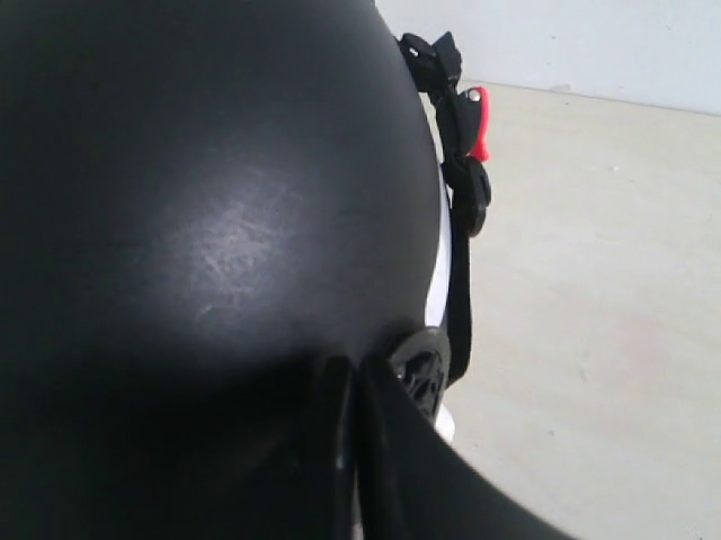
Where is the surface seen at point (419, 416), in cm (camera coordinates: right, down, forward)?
(1.0, 2.8, 9.0)

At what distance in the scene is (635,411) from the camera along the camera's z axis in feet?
1.340

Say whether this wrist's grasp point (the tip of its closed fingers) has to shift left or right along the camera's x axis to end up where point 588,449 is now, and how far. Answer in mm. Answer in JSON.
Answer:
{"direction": "right", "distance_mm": 165}

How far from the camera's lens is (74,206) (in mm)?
86

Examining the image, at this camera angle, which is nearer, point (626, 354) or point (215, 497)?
point (215, 497)

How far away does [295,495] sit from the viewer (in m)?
0.068

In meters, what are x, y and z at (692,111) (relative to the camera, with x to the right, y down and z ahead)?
(0.331, -0.135, 0.557)

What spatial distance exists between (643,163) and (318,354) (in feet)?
1.691

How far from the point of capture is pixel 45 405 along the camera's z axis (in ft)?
0.273

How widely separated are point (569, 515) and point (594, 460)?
42mm

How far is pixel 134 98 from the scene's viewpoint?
93mm

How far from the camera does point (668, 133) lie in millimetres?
549

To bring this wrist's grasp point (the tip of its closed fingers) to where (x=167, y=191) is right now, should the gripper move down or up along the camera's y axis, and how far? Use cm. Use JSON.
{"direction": "up", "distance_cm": 4.1}

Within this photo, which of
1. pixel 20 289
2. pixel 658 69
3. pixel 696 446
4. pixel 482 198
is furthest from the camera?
pixel 658 69

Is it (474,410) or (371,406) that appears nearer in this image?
(371,406)

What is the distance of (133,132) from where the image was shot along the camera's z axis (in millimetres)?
92

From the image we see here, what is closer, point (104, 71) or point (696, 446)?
point (104, 71)

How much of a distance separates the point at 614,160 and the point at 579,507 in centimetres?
32.4

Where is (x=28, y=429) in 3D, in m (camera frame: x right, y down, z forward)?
(-0.049, 0.027, 0.083)

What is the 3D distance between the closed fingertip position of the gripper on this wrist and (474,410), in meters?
0.340

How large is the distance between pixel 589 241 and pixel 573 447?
0.604 feet

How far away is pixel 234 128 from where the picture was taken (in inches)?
4.07

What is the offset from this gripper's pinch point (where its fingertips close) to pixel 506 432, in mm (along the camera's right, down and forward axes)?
(111, 107, 299)

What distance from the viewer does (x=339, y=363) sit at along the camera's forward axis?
10.9cm

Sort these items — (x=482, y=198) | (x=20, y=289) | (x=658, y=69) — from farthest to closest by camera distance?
(x=658, y=69), (x=482, y=198), (x=20, y=289)

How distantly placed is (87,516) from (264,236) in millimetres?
54

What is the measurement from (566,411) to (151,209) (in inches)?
15.72
